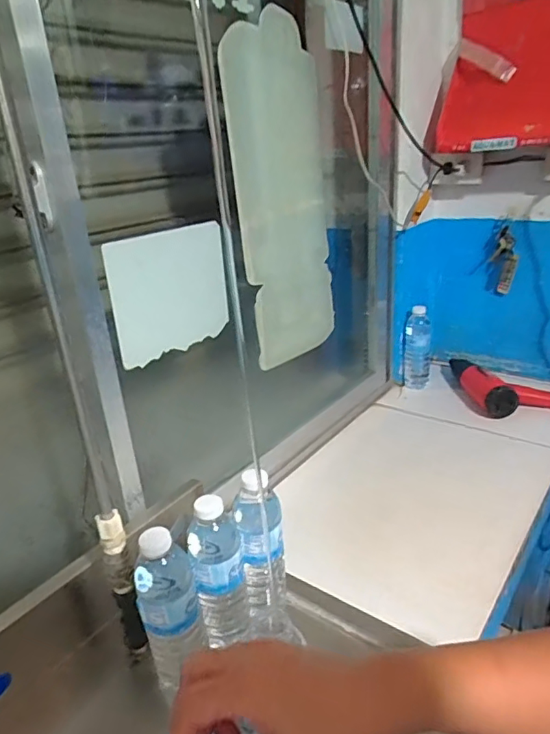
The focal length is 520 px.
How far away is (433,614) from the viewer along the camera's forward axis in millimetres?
690

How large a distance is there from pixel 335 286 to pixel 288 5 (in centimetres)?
71.8

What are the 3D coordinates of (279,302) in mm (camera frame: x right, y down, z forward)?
(8, -115, 929)

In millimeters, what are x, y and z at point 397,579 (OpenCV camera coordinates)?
(177, 307, 751)

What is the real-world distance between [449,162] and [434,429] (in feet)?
1.89

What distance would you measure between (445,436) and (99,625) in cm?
75.2

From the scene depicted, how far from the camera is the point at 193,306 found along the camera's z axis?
2.556ft

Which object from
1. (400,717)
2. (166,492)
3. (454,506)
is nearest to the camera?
(400,717)

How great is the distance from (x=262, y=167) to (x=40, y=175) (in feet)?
1.26

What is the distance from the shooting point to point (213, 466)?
889 millimetres

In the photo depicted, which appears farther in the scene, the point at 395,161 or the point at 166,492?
the point at 395,161

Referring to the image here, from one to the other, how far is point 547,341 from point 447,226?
1.232ft

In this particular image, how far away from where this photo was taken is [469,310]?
1.31 m

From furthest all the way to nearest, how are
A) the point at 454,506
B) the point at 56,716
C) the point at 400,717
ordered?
the point at 454,506, the point at 56,716, the point at 400,717

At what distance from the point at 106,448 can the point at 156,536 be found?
0.19 meters

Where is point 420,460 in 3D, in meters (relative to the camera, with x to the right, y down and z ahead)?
(0.291, 0.188, 1.037)

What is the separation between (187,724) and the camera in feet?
0.98

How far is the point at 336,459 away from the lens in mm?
1037

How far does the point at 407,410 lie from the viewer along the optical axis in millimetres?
1195

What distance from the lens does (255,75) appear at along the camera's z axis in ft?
2.53

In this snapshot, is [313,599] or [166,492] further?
[166,492]

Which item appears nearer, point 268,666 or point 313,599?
point 268,666

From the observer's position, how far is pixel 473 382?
1194 mm
